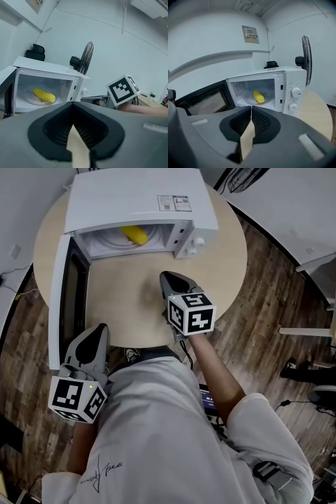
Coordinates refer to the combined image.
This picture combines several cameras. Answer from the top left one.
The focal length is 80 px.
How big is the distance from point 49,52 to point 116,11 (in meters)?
1.92

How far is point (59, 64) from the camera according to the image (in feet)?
5.37

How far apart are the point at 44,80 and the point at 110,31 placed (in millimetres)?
1774

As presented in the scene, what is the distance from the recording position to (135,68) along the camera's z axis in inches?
75.22

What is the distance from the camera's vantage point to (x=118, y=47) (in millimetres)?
1680

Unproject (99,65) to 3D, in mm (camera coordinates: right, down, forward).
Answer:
(349, -403, 1759)

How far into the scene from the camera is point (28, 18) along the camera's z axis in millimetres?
702

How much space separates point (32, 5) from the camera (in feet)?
2.15

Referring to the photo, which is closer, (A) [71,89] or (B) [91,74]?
(A) [71,89]

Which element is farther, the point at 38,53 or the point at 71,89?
the point at 38,53

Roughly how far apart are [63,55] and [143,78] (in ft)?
7.29

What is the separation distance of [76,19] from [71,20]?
0.12m

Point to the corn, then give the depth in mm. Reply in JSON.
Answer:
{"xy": [44, 96], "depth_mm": 429}

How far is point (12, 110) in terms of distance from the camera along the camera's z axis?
26.0cm

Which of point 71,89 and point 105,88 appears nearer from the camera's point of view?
point 71,89

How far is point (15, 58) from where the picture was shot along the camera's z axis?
0.93 meters

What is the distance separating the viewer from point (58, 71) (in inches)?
16.33

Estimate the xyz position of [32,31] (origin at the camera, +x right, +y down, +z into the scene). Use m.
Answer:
(-0.906, -0.913, 1.006)
